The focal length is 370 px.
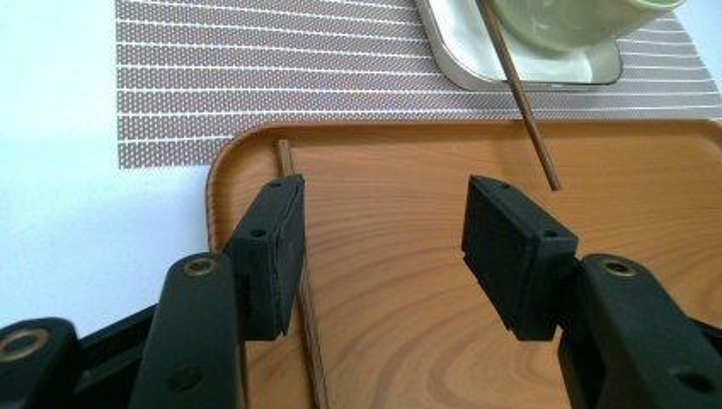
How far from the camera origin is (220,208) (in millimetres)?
150

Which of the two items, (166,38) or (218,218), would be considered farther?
(166,38)

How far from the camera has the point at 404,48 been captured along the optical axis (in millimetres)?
221

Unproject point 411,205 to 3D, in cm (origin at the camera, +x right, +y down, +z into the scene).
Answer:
(2.4, 0.0, 18.1)

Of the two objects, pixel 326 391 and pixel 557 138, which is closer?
pixel 326 391

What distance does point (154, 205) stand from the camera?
0.487ft

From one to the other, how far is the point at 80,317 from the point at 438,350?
137 mm

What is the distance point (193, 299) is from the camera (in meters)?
0.064

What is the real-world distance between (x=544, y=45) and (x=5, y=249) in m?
0.294

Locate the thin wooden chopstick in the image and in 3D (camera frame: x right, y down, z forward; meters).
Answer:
[310, 341], at (-0.019, 0.052, 0.141)

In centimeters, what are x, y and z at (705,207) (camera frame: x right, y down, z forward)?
(23.8, 0.2, 25.3)

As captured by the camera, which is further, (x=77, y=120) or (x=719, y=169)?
(x=719, y=169)

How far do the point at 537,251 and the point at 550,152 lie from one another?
0.550ft

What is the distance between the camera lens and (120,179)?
148 mm

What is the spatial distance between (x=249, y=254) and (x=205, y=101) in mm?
121

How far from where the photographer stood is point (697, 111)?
0.982ft

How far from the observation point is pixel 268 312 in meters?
0.080

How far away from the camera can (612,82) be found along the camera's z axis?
0.798 feet
